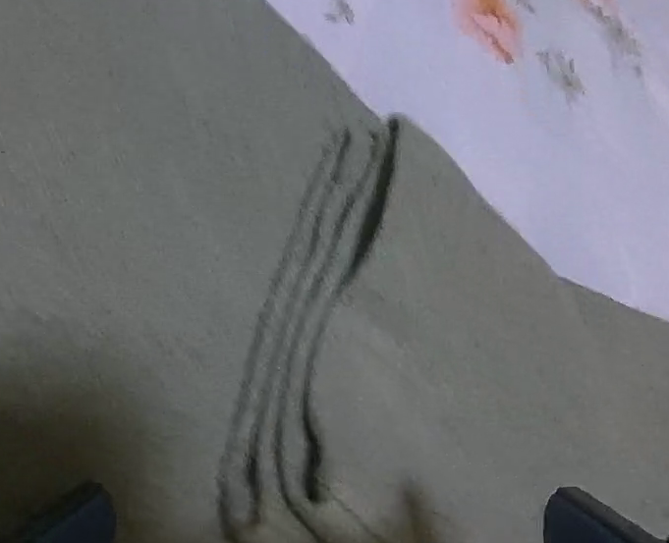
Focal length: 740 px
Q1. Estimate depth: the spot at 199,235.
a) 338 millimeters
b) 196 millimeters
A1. b

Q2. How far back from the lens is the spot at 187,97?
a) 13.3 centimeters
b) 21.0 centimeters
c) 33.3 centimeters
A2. b

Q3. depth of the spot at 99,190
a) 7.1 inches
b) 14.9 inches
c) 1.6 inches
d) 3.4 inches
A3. a

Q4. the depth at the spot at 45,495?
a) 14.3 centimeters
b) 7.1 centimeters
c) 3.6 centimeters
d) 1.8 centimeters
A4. a

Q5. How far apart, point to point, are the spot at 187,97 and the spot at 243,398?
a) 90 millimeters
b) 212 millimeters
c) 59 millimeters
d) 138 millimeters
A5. a

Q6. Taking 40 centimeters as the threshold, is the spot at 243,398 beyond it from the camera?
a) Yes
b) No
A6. b

